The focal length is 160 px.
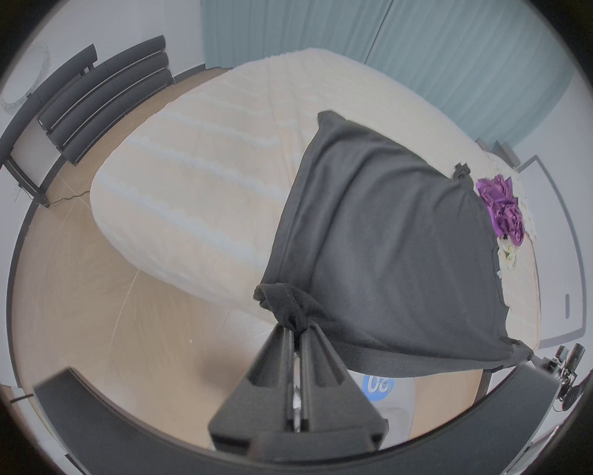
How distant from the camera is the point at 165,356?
15.48 inches

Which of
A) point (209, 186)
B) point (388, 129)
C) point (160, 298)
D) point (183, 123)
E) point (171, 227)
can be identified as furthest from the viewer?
point (160, 298)

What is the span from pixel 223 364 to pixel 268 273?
52.9 cm

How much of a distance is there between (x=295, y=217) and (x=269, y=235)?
34mm

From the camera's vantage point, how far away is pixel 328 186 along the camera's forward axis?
20.4 cm

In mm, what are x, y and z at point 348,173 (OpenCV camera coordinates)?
(73, -90, 216)

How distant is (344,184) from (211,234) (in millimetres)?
172

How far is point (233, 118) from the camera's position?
0.233 metres

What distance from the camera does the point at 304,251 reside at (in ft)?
0.543

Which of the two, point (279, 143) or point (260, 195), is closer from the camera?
point (260, 195)

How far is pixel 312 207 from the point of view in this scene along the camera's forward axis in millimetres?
187

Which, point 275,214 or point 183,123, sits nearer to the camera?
point 275,214

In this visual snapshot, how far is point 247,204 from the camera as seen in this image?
177mm

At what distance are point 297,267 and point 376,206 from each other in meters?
0.140

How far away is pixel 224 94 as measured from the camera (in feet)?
0.831

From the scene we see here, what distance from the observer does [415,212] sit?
22.7 centimetres

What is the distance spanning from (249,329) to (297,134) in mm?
564

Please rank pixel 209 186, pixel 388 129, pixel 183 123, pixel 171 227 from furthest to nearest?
pixel 388 129
pixel 183 123
pixel 209 186
pixel 171 227

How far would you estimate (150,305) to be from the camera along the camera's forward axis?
44.5 cm

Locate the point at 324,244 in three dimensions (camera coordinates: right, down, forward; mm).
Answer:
(30, 8, 177)

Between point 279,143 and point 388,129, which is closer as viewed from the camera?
point 279,143

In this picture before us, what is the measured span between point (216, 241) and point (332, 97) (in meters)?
0.433

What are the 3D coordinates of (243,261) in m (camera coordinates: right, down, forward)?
(-0.052, 0.024, 0.158)
